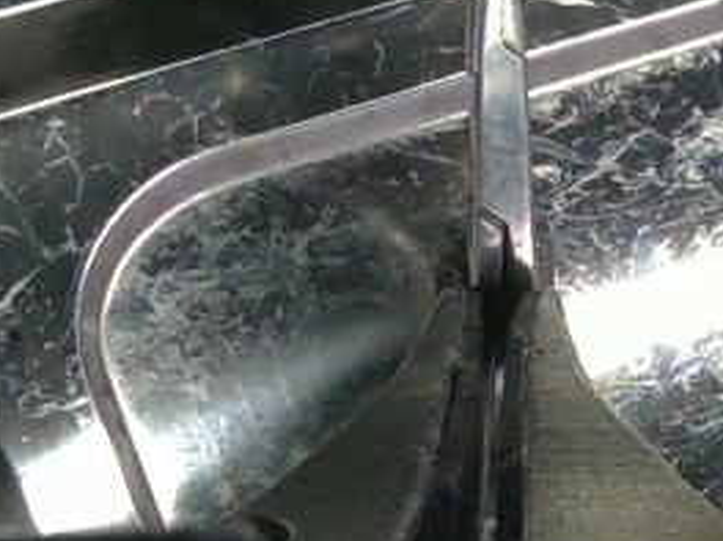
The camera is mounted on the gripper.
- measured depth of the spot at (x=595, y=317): 15.6 centimetres
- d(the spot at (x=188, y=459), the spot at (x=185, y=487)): 0.4 centimetres
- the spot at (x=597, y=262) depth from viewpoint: 15.4 centimetres
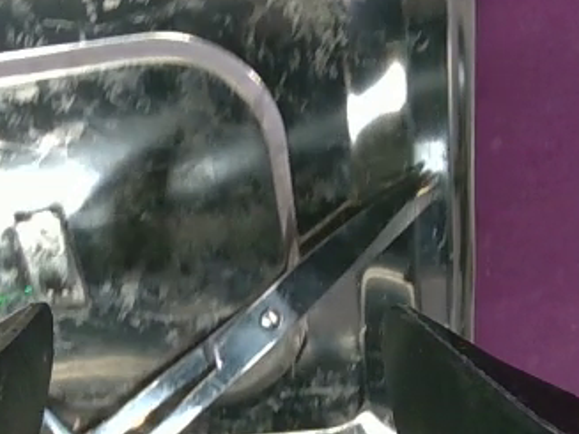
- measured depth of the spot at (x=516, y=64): 14.4 centimetres
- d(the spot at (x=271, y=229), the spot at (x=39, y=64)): 6.0 centimetres
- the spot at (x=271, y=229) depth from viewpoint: 15.6 centimetres
